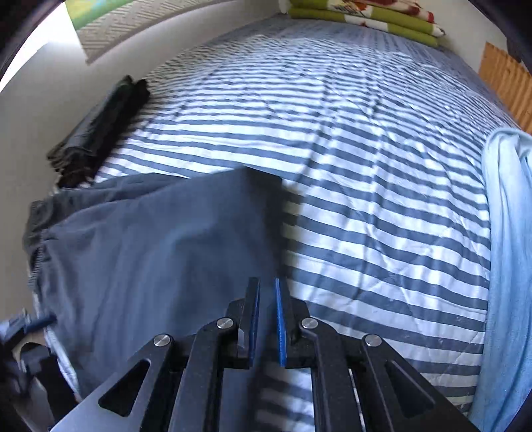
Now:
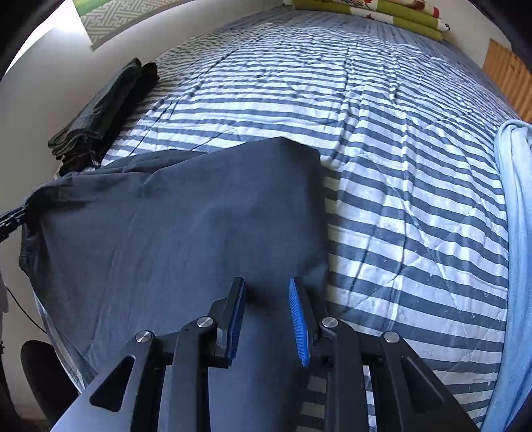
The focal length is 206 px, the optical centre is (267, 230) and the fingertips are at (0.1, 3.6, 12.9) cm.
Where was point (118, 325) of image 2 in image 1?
[111, 339]
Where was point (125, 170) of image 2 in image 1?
[113, 192]
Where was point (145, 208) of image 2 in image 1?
[128, 230]
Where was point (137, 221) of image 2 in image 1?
[122, 241]
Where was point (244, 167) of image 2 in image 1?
[211, 196]
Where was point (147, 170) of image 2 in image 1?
[131, 196]
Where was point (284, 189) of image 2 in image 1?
[244, 217]
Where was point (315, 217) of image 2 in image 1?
[269, 244]
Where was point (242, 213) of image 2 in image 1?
[209, 238]
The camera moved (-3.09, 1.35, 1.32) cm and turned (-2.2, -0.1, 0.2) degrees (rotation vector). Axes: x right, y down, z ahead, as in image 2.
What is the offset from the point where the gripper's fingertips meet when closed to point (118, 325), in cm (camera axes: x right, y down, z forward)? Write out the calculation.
Same point in image 1: (111, 339)
Lens distortion: too large to triangulate
Depth ≈ 13.6 cm
Right of the camera ≈ -13.6 cm
Down from the camera ≈ 8.7 cm
From the fingertips = (right, down, depth) − fingertips = (-13.6, 8.7, 13.6) − (0.1, 3.6, 12.9) = (-13.7, 5.1, 0.7) cm
Is that point where the fingertips would close? no
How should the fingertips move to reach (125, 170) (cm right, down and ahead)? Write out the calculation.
Same point in image 1: (113, 192)
Lens distortion: too large to triangulate
Depth ≈ 19.2 cm
Right of the camera ≈ -16.6 cm
Down from the camera ≈ -7.0 cm
From the fingertips = (right, down, depth) − fingertips = (-16.6, -7.0, 19.2) − (0.1, 3.6, 12.9) = (-16.7, -10.6, 6.3) cm
Is that point where the fingertips would close? no
